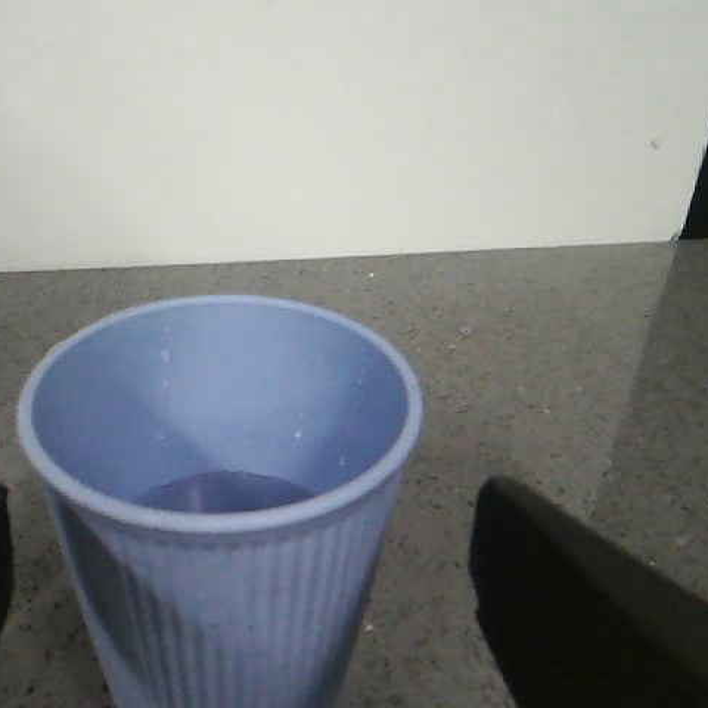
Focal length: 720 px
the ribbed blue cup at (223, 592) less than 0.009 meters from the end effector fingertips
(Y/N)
N.

